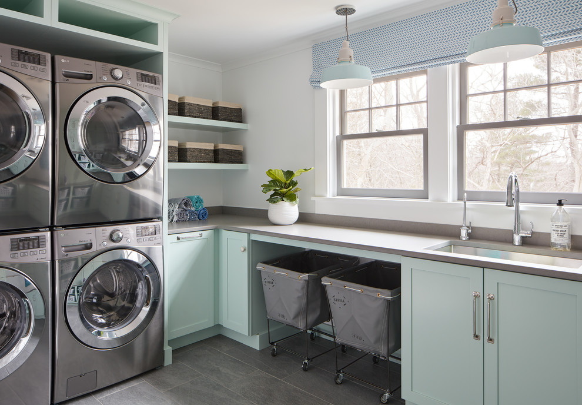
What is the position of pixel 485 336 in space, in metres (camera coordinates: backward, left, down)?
(-1.94, -0.90, 0.62)

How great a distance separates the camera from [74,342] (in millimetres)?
2361

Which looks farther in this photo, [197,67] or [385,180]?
[197,67]

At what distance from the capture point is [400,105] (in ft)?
10.0

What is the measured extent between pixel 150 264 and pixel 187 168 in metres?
1.11

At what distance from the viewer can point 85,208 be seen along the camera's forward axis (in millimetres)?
2391

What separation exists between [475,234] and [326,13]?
1.76 metres

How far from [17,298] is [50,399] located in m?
0.62

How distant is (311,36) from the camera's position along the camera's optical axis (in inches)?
132

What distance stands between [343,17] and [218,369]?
2572mm

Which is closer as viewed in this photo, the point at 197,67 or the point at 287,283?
the point at 287,283

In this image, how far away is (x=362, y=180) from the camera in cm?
332

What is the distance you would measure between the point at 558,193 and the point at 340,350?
1795 millimetres

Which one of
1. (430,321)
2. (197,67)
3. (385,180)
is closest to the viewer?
(430,321)

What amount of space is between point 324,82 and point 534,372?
1819mm

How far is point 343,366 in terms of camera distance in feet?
9.33

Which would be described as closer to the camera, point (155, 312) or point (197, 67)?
point (155, 312)

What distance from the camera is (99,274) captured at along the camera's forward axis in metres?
2.49

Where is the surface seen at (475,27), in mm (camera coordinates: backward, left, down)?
(-2486, -1100, -1041)

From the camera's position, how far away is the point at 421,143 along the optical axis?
296 centimetres

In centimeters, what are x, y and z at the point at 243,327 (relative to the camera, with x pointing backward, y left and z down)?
(-311, 35, 93)

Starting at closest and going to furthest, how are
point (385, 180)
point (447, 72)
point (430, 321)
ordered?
point (430, 321) < point (447, 72) < point (385, 180)

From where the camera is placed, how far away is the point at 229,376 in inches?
106
